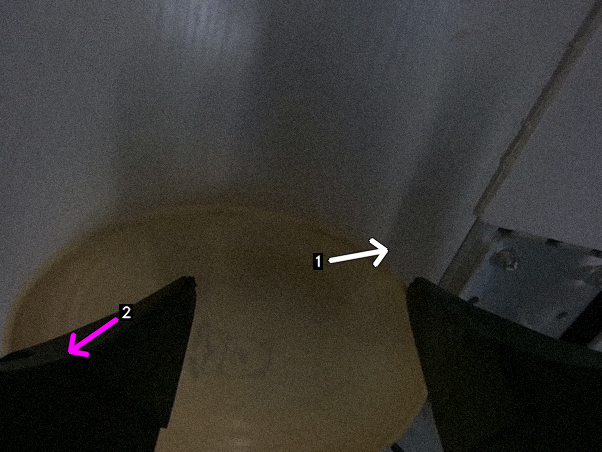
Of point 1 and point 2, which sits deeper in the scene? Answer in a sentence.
Out of point 1 and point 2, the one further from the camera is point 1.
